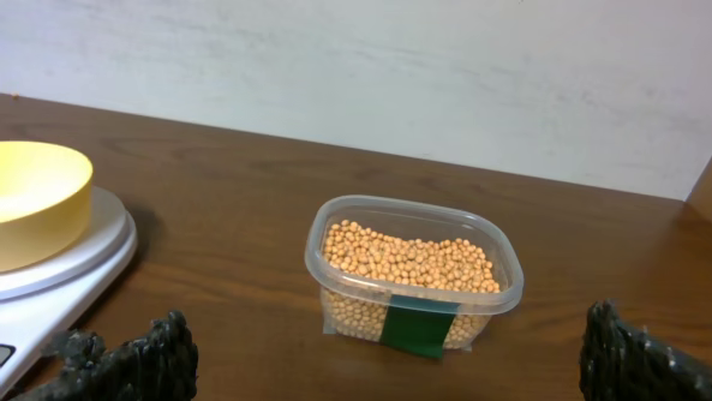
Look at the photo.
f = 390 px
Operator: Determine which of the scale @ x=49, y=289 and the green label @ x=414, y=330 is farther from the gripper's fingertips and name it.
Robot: the scale
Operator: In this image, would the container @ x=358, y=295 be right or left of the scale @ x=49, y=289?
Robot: right
